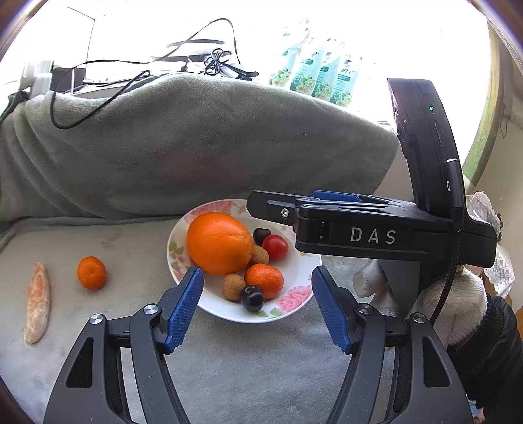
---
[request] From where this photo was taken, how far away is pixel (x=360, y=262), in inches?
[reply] 11.0in
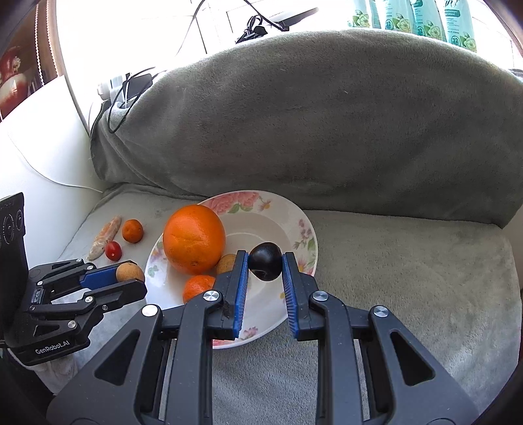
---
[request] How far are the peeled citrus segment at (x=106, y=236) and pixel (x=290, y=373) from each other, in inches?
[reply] 13.9in
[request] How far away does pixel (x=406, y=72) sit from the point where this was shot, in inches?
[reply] 3.9in
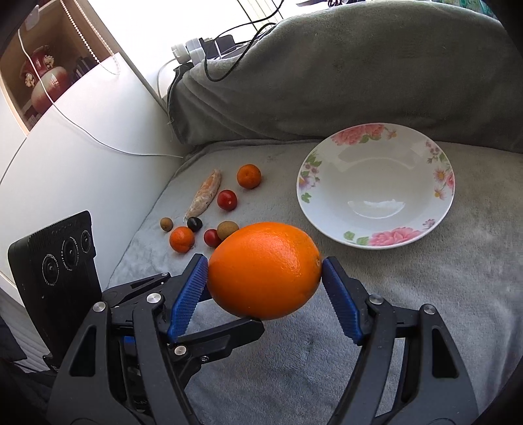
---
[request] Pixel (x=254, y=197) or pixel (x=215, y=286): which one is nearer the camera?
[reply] Pixel (x=215, y=286)
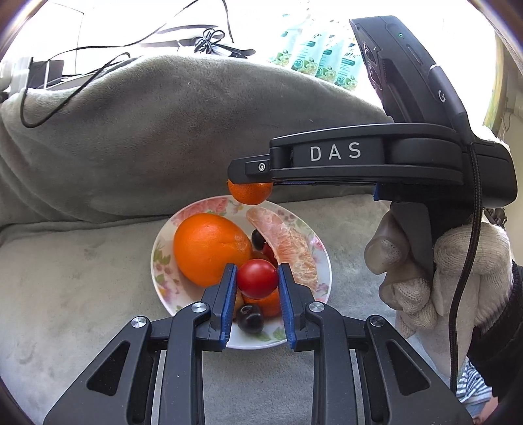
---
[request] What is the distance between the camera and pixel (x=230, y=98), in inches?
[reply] 6.7in
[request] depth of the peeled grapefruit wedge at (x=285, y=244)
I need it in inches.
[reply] 6.8in
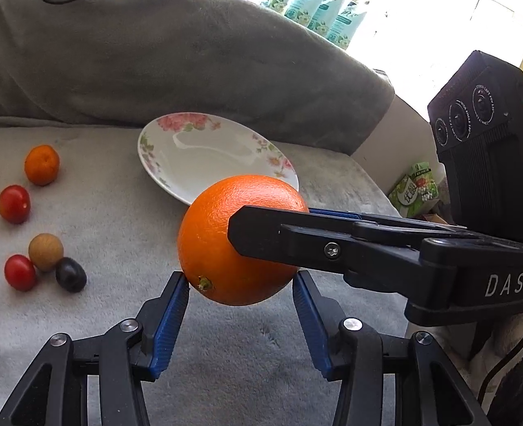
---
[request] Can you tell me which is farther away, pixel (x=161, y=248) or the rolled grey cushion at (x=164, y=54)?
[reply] The rolled grey cushion at (x=164, y=54)
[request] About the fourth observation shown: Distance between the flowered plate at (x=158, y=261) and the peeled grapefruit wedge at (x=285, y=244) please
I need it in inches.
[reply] 4.5in
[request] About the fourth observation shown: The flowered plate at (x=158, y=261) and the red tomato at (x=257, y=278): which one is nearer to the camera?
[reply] The red tomato
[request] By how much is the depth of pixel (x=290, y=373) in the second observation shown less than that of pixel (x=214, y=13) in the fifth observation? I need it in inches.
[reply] 3.8in
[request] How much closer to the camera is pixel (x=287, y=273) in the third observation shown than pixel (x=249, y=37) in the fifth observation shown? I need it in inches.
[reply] 6.2in
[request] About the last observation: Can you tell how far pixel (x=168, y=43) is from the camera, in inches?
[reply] 8.3in
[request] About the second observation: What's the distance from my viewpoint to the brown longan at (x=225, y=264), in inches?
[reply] 6.8in
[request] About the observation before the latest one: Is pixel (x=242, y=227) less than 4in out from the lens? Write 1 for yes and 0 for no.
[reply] 0
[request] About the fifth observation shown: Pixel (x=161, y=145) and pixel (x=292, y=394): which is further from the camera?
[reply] Pixel (x=161, y=145)
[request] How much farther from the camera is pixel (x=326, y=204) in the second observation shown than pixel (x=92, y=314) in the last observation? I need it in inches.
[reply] 4.1in
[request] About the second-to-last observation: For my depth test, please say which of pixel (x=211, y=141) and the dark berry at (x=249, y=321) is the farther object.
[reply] Pixel (x=211, y=141)
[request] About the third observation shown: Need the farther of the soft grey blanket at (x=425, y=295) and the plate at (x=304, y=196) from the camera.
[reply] The plate
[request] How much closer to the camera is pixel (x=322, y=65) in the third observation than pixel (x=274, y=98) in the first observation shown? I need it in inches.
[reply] 1.3in
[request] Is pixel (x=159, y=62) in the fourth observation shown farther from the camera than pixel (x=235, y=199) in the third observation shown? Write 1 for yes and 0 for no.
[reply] 0
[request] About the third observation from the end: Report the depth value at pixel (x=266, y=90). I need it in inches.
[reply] 10.2in
